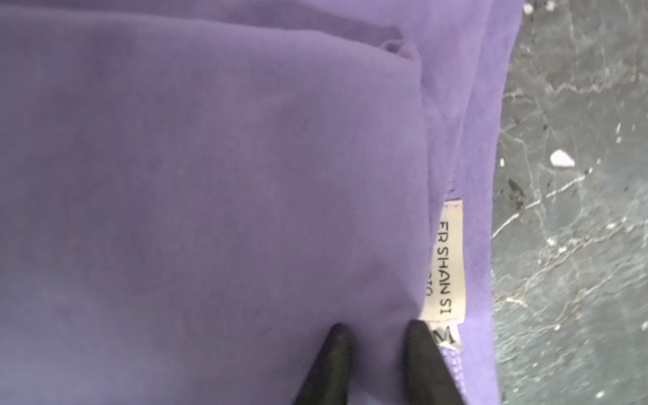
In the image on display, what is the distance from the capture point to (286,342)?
0.096m

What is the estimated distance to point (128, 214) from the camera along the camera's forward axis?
0.300 feet

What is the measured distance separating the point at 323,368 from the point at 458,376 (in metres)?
0.062

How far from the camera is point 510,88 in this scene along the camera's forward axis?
90mm

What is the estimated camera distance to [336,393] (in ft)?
0.249

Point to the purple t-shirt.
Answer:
(167, 185)

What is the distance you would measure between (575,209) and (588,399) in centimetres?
7.4

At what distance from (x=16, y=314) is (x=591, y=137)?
0.552 feet

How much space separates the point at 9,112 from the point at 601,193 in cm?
17.0

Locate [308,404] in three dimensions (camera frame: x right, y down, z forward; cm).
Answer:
(-0.2, 3.7, 7.1)

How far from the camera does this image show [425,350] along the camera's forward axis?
3.17 inches

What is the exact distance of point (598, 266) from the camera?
10.5 cm

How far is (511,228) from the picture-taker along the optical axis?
4.01 inches

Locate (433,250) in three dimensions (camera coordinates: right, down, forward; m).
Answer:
(0.034, 0.014, 0.099)

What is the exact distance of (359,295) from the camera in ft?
0.298
